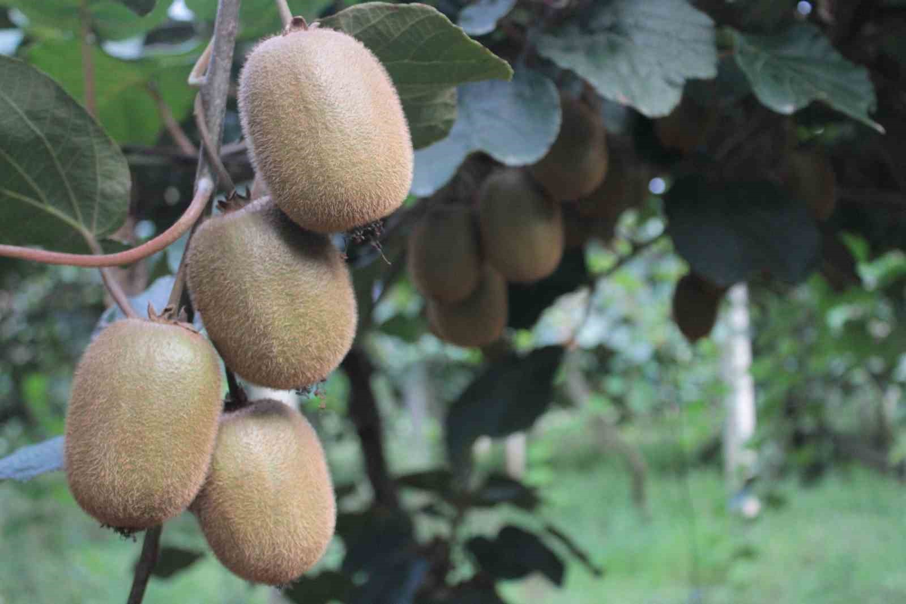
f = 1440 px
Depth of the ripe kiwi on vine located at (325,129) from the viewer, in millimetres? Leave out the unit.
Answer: 468
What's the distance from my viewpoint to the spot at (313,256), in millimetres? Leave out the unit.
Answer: 489
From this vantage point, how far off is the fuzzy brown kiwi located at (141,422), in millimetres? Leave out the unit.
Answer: 462
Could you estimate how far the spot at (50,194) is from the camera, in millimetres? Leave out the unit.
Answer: 547
